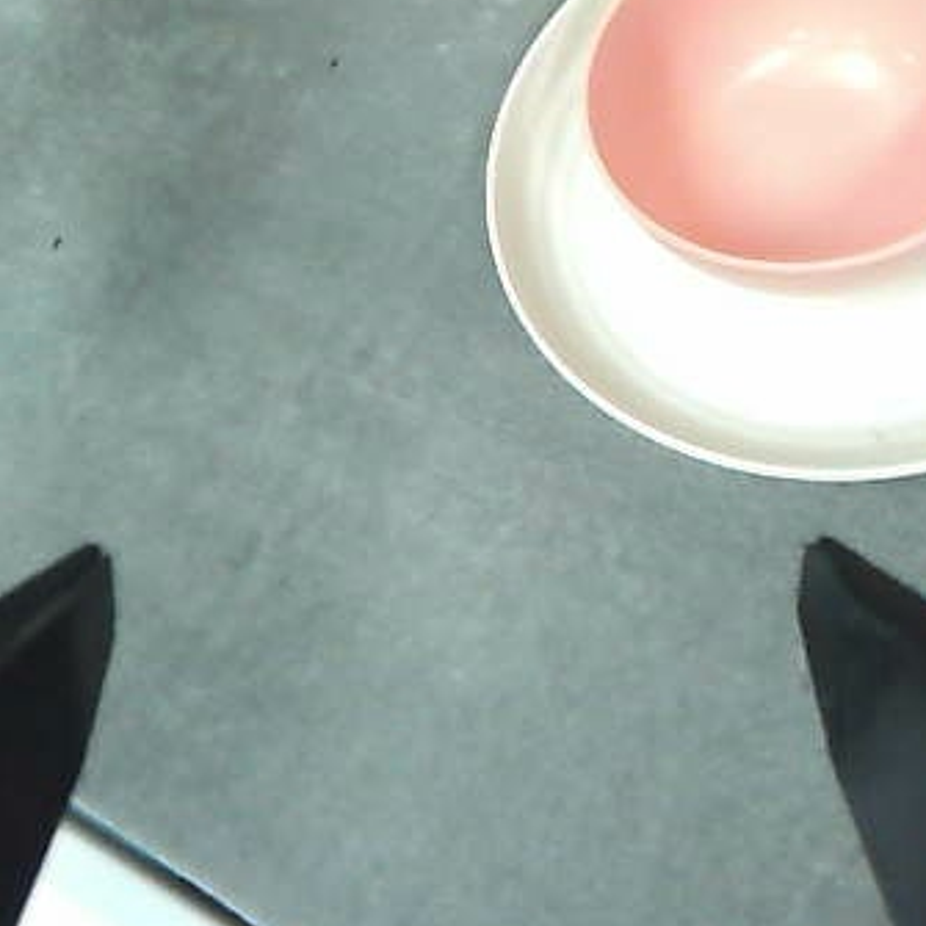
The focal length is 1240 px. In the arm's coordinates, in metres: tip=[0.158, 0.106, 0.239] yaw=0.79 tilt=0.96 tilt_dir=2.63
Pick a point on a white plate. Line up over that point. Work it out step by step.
White plate: at (921, 363)
Spot straight below the gripper: (776, 849)
Offset right in the picture ≈ 0.054 m
Offset up in the picture ≈ 0.119 m
Picture right, in the arm's axes = (cos(yaw), sin(yaw)) = (cos(0.79), sin(0.79)) = (0.704, 0.710)
Picture up, in the arm's axes = (-sin(yaw), cos(yaw)) = (-0.710, 0.704)
Move = offset right × picture right + offset up × picture up = 0.054 × (0.704, 0.710) + 0.119 × (-0.710, 0.704) = (-0.046, 0.122) m
New position = tip + move = (0.158, 0.106) + (-0.046, 0.122) = (0.112, 0.228) m
Length of the move = √((-0.046)² + 0.122²) = 0.130 m
Lined up already (within 0.02 m)? 0.130 ≥ 0.02, so no
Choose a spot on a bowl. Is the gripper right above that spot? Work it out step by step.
Bowl: at (816, 78)
Spot straight below the gripper: (776, 849)
Offset right in the picture ≈ 0.041 m
Offset up in the picture ≈ 0.220 m
Picture right, in the arm's axes = (cos(yaw), sin(yaw)) = (cos(0.79), sin(0.79)) = (0.704, 0.710)
Picture up, in the arm's axes = (-sin(yaw), cos(yaw)) = (-0.710, 0.704)
Move = offset right × picture right + offset up × picture up = 0.041 × (0.704, 0.710) + 0.220 × (-0.710, 0.704) = (-0.127, 0.184) m
New position = tip + move = (0.158, 0.106) + (-0.127, 0.184) = (0.031, 0.290) m
Length of the move = √((-0.127)² + 0.184²) = 0.224 m
Lined up (within 0.02 m)? 0.224 ≥ 0.02, so no
